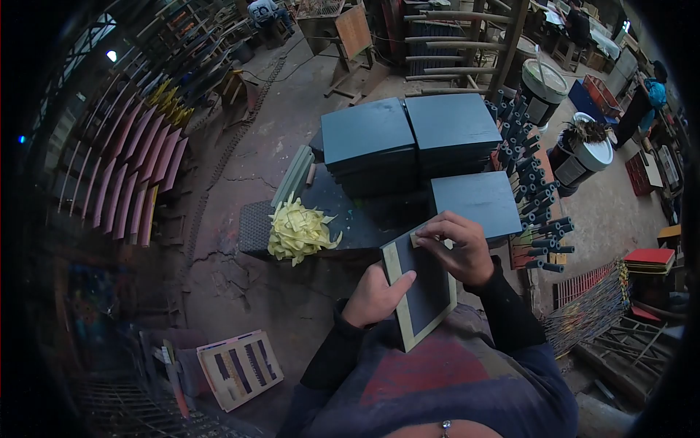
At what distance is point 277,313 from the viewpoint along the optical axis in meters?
1.57

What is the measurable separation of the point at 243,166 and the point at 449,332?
238.1cm

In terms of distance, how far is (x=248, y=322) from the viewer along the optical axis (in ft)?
5.47

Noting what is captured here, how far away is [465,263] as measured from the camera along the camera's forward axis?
259 mm

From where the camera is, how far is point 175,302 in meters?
1.81

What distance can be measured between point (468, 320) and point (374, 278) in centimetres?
32.6

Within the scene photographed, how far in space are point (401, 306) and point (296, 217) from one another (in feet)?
1.29

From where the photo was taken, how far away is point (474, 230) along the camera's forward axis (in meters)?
0.25

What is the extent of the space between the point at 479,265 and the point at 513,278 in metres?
1.38

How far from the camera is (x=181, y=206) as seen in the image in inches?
84.61

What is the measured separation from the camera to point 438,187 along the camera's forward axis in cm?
48.4

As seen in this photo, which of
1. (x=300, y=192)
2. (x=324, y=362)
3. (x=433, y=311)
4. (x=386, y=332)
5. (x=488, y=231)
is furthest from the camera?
(x=300, y=192)

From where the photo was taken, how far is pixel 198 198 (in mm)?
2141

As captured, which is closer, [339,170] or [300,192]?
[339,170]

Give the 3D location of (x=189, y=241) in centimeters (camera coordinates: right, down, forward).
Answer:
(-189.9, 26.6, 201.8)

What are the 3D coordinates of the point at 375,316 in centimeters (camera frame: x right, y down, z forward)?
(2.4, 13.0, 27.5)

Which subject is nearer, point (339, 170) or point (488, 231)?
point (488, 231)

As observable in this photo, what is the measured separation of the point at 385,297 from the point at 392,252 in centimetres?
5.9

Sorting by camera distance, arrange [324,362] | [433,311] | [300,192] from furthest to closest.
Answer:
[300,192] → [433,311] → [324,362]

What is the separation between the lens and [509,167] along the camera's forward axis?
1.720ft

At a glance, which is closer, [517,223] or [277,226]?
[517,223]

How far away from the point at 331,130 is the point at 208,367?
1.47 metres

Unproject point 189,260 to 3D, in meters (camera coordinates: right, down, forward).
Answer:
(-1.869, 0.476, 1.967)
